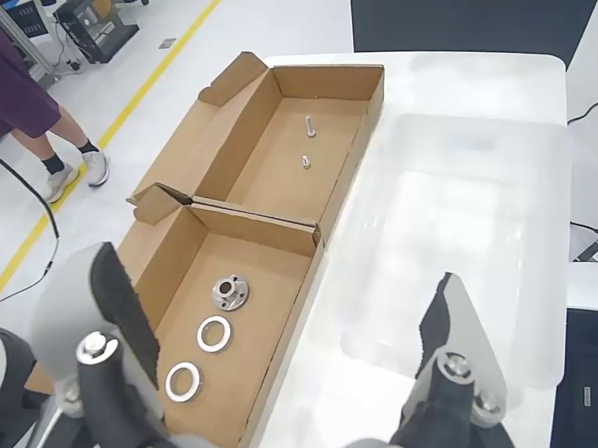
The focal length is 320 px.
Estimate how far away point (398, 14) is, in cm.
107.1
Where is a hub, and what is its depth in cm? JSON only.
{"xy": [229, 291], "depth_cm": 46.3}
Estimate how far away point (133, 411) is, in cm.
6.8
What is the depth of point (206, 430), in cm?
39.0
